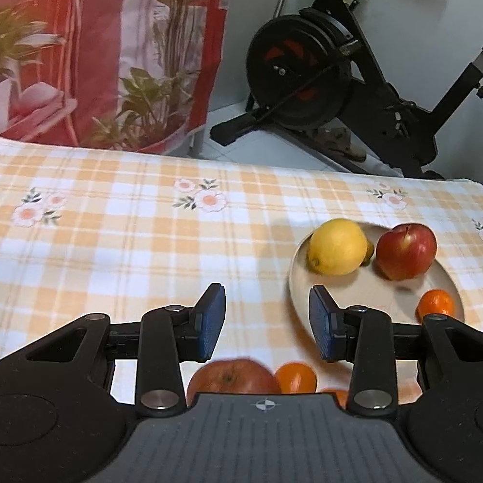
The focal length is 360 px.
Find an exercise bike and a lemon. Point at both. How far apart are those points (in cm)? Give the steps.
Exercise bike: at (302, 56), depth ≈ 129.2 cm
Lemon: at (339, 242), depth ≈ 34.2 cm
Difference across the image ≈ 61.0 cm
Depth difference = 129.2 - 34.2 = 95.0 cm
Straight-line distance = √(difference across the image² + depth difference²) = √(61.0² + 95.0²) = 112.9 cm
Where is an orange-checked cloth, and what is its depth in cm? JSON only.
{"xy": [30, 238], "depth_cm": 31.4}
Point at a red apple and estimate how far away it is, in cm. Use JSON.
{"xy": [407, 249], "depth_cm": 34.8}
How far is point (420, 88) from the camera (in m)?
1.340
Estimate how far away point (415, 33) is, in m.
1.252
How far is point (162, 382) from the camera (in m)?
0.066
